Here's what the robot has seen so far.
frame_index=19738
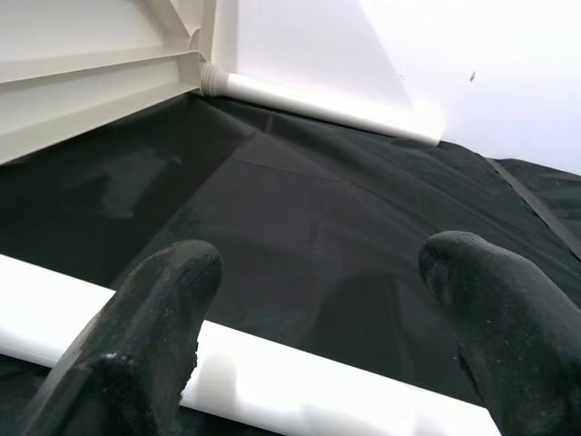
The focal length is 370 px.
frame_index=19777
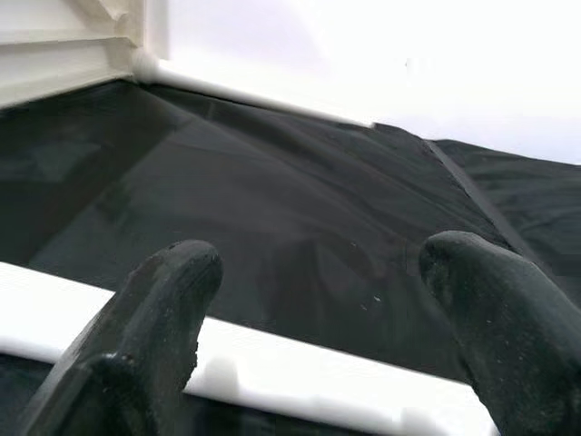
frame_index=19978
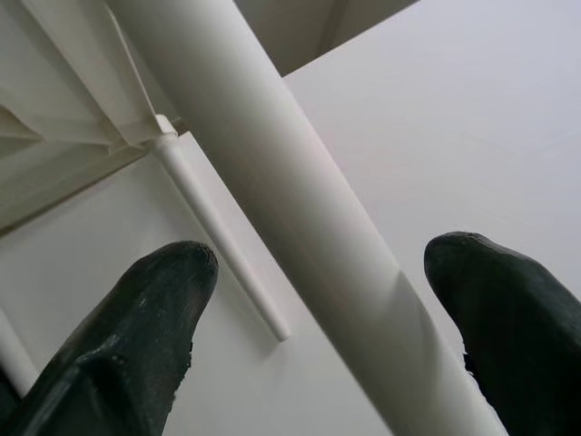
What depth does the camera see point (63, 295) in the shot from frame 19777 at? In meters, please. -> 0.153 m
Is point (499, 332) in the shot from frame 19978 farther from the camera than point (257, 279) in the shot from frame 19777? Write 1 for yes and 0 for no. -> 0
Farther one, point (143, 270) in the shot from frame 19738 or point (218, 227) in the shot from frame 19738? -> point (218, 227) in the shot from frame 19738
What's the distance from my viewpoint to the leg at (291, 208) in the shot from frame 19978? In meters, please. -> 0.082 m
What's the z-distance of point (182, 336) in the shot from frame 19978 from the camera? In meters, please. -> 0.078 m
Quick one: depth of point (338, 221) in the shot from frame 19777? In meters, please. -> 0.278 m
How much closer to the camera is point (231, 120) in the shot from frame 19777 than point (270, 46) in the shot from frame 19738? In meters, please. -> 0.111 m
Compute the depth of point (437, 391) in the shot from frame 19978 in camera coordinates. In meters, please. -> 0.083 m
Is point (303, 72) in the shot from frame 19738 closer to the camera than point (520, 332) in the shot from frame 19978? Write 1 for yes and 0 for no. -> 0
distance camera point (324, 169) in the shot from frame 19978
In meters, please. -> 0.085 m
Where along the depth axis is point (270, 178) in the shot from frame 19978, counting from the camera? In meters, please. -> 0.082 m
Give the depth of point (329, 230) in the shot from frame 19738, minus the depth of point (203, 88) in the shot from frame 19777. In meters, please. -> -0.244 m
